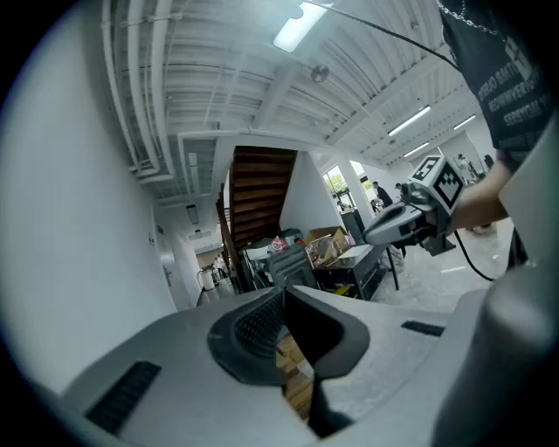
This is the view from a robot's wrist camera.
Input: Does the gap between the lens and the surface at (386, 222) exceed 80 millimetres? True or false?
Output: True.
Input: For my depth test, please say which of the surface at (208, 241) and the surface at (231, 227) is the farther object. Reply in plain English.
Output: the surface at (208, 241)
Input: Which one is less deep in the scene, the surface at (377, 225) or the surface at (309, 273)? Reply in plain English.
Output: The surface at (377, 225), by the look of it.
Input: Please verify whether the lens is less than 90 millimetres from the surface at (396, 237). True or false?
Output: False.
Input: Please tell me the depth of the surface at (365, 257) as seen from the camera. Reply in plain English.
Output: Approximately 1076 millimetres.
Input: What's the 3D distance the surface at (309, 273) to the surface at (365, 257)? Reply in plain English.
Output: About 685 millimetres apart.
